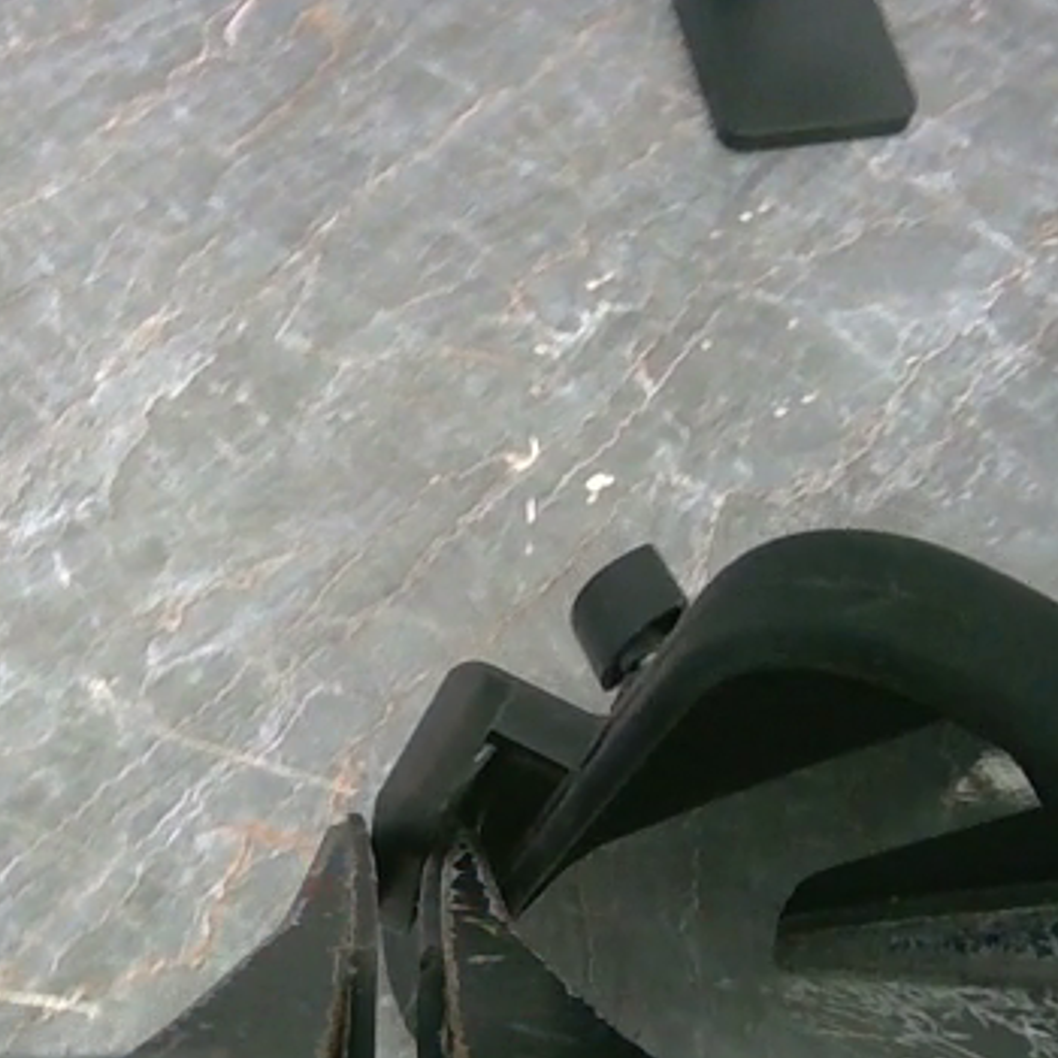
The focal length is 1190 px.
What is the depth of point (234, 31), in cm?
42.7
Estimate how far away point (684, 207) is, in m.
0.40
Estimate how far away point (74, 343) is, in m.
0.38
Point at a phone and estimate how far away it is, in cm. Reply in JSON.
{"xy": [799, 68], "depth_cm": 41.3}
